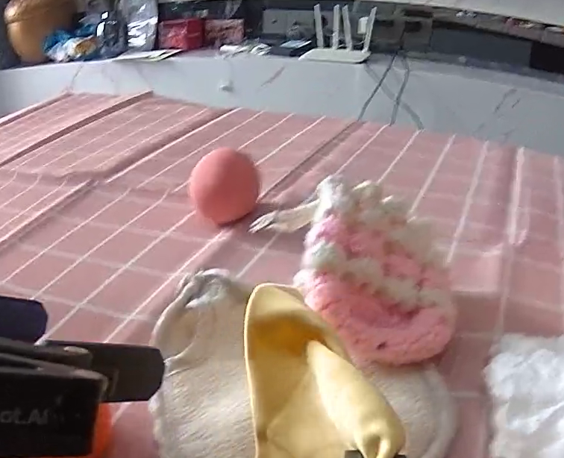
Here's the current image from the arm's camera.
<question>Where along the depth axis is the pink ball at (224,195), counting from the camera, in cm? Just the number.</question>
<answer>38.5</answer>
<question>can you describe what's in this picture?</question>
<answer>a pink checked cloth covers a table or bed, with a round pink ball, a knitted pink and white item and some yellow and cream fabric on it. part of a black gripper shows at the lower left, and some white fluffy material is at the right edge. behind it all is a pale marble-look counter with a white router and assorted clutter.</answer>
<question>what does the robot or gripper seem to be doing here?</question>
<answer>handling a piece of yellow cloth</answer>
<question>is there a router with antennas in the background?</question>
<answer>yes, a white one is sitting on the counter.</answer>
